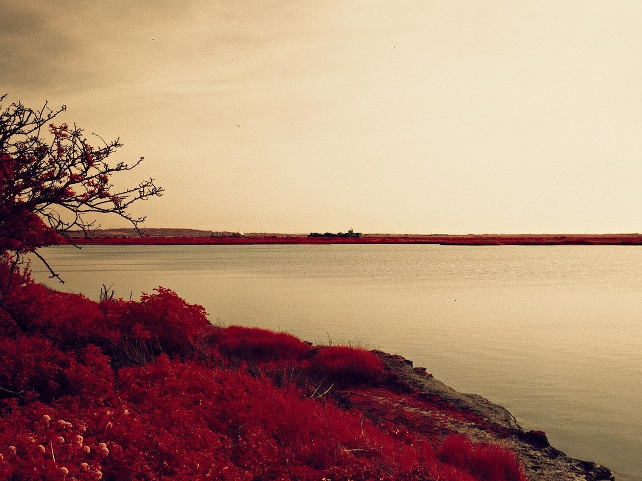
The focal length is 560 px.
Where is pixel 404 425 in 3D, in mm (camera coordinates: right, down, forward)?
(2035, 4504, 13532)

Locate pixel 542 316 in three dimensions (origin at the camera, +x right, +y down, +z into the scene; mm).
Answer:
(13162, 4554, 32479)

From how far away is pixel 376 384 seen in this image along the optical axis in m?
17.6

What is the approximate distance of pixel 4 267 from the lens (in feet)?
45.0

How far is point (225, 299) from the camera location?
141 ft

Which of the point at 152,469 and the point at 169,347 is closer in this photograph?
the point at 152,469

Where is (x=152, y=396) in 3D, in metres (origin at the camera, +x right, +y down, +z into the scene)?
(-2.97, 2.78, 10.32)

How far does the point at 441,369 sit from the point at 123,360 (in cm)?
1196

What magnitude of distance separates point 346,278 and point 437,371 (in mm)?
40799

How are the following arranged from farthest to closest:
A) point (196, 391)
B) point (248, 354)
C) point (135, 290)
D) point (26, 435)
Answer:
point (135, 290)
point (248, 354)
point (196, 391)
point (26, 435)

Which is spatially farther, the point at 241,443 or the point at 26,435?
the point at 241,443

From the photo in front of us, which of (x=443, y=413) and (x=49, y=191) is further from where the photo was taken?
(x=443, y=413)

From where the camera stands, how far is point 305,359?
2015cm

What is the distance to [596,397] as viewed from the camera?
16.6m

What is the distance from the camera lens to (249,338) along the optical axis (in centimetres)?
2248

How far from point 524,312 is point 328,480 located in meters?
29.0

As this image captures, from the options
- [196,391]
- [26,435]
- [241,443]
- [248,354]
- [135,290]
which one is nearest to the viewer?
[26,435]

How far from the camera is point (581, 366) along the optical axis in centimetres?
2050

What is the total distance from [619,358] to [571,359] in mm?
2060

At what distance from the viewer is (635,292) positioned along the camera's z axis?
4396 cm

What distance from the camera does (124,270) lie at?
77036 millimetres

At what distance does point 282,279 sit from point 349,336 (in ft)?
110

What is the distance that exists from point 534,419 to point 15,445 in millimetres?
12469
